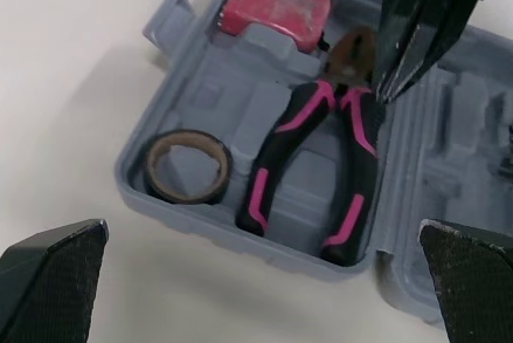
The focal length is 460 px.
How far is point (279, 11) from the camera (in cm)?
27.3
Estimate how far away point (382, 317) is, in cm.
20.3
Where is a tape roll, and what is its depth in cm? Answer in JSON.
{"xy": [200, 141], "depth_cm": 22.7}
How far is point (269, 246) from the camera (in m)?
0.194
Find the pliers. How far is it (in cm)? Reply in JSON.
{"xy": [342, 94], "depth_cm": 25.2}
